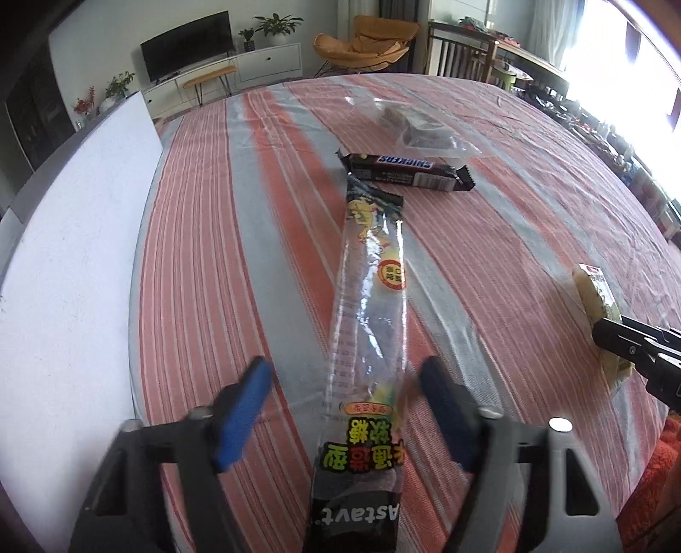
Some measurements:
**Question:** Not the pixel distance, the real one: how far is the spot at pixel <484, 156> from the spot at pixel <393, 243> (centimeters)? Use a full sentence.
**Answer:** The spot at pixel <484, 156> and the spot at pixel <393, 243> sit about 19.0 centimeters from each other.

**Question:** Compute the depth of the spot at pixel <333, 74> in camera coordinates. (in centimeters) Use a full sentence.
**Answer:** The range from the camera to the spot at pixel <333, 74> is 163.2 centimeters.

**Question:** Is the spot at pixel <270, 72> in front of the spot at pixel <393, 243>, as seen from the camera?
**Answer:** no

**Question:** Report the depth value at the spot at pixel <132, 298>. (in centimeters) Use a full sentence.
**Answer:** Along the camera's viewing axis, the spot at pixel <132, 298> is 14.1 centimeters out.

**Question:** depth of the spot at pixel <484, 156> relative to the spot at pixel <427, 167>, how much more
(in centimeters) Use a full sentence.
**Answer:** From the viewpoint, the spot at pixel <484, 156> is farther than the spot at pixel <427, 167> by approximately 4.7 centimeters.

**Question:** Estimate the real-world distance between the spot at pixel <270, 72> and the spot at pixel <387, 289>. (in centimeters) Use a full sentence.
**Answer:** The distance separating the spot at pixel <270, 72> and the spot at pixel <387, 289> is roughly 266.7 centimeters.

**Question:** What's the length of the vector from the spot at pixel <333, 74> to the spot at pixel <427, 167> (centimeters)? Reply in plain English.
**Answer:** Straight-line distance, the spot at pixel <333, 74> to the spot at pixel <427, 167>: 226.9 centimeters.

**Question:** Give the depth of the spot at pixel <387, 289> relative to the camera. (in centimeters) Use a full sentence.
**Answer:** As far as I can tell, the spot at pixel <387, 289> is 12.6 centimeters from the camera.

